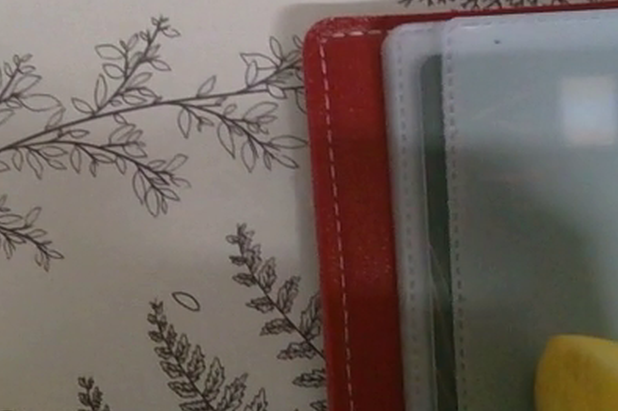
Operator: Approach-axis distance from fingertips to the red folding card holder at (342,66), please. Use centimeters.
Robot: 2.8 centimeters
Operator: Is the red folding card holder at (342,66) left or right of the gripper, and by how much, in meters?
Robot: right by 0.018 meters
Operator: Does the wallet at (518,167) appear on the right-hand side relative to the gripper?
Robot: yes
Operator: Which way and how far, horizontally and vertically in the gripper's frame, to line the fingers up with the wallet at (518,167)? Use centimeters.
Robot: right by 4.5 centimeters; up by 2.6 centimeters
